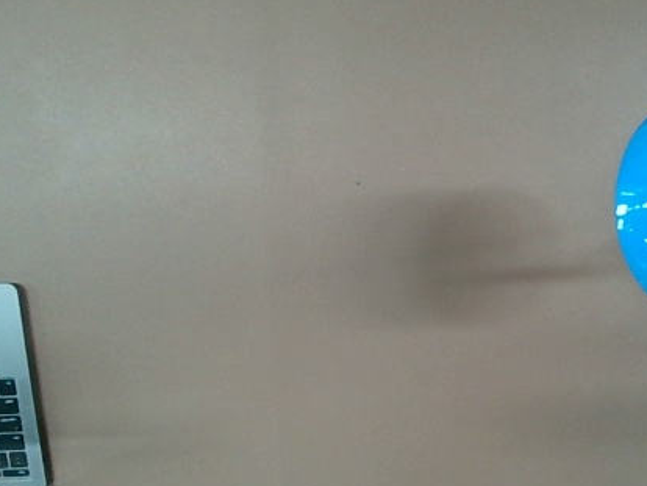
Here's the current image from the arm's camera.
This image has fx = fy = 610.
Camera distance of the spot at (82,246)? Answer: It's about 60.3 centimetres away.
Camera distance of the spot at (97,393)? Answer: It's about 60.9 centimetres away.
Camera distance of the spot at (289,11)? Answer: It's about 56.6 centimetres away.
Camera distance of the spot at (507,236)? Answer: It's about 55.3 centimetres away.
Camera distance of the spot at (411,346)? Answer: It's about 56.9 centimetres away.
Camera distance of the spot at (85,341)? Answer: It's about 60.8 centimetres away.
